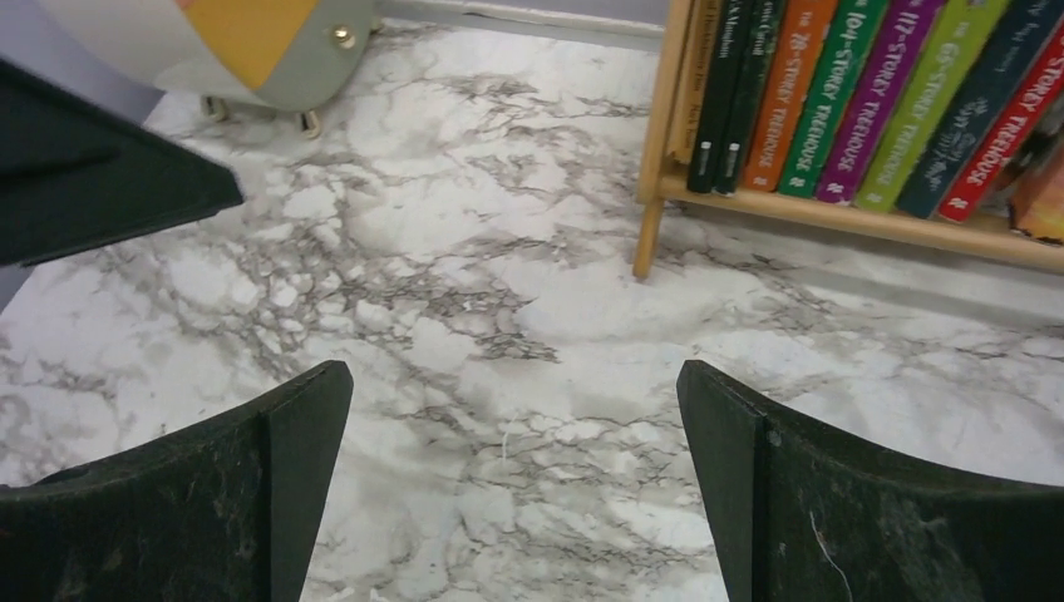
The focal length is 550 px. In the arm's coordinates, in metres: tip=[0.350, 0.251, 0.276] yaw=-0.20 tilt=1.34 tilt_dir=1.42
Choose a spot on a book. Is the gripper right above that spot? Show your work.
Book: at (866, 137)
Where the gripper would land: (591, 492)
Error right in the picture ≈ 0.183 m
Error up in the picture ≈ 0.179 m
Picture right, in the arm's axes = (cos(yaw), sin(yaw)) = (cos(-0.20), sin(-0.20)) = (0.980, -0.199)
Picture up, in the arm's axes = (-sin(yaw), cos(yaw)) = (0.199, 0.980)
Move = error right × picture right + error up × picture up = 0.183 × (0.980, -0.199) + 0.179 × (0.199, 0.980) = (0.215, 0.139) m
New position = tip + move = (0.350, 0.251) + (0.215, 0.139) = (0.565, 0.390) m
Distance to move = √(0.215² + 0.139²) = 0.256 m
Lined up (within 0.02 m)? 0.256 ≥ 0.02, so no
